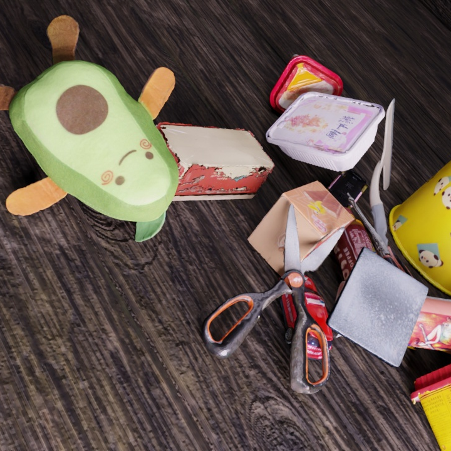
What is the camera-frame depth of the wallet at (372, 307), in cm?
67.7
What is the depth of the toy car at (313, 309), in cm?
70.4
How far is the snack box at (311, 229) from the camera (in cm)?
77.5
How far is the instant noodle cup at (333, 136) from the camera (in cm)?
96.7
